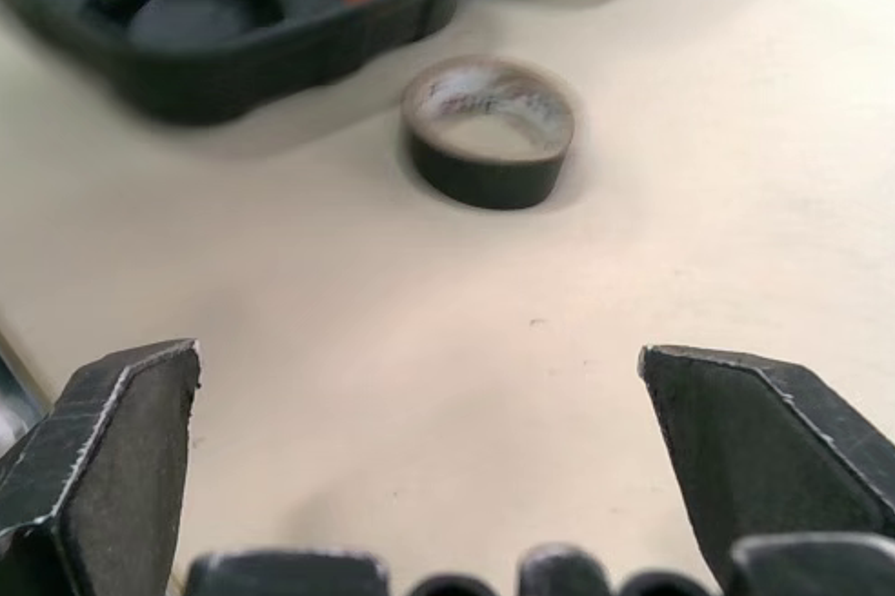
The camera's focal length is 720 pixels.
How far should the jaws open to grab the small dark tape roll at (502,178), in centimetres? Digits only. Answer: 4.9
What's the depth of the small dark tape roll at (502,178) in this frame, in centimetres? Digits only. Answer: 19.8
